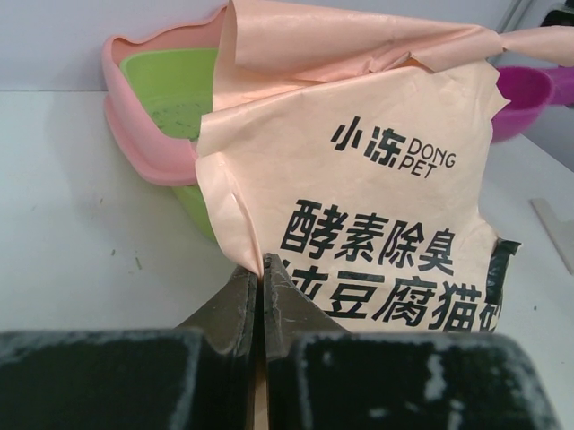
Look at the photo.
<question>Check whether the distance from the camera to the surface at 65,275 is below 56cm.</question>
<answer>yes</answer>
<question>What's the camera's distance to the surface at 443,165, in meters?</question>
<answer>0.170m</answer>
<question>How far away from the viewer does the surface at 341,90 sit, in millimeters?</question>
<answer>127mm</answer>
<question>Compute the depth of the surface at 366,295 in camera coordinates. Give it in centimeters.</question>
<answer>17.3cm</answer>
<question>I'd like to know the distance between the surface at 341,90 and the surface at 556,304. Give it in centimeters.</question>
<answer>47.6cm</answer>
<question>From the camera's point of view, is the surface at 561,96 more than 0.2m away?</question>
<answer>yes</answer>
